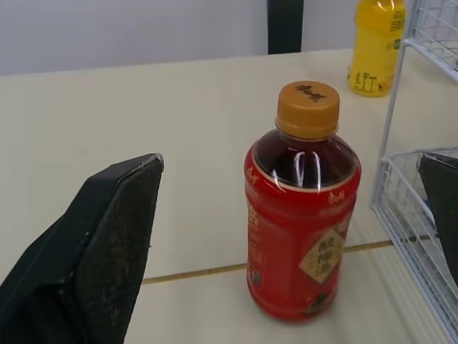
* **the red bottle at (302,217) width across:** 55mm
